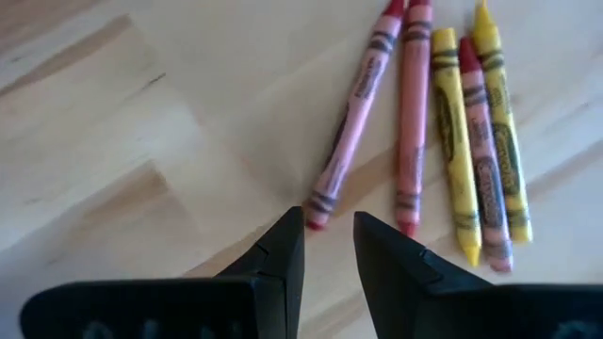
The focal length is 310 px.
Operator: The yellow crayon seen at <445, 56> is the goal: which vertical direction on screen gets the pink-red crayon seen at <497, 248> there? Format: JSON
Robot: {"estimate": "up"}
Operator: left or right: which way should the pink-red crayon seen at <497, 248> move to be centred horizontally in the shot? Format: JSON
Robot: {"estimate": "left"}
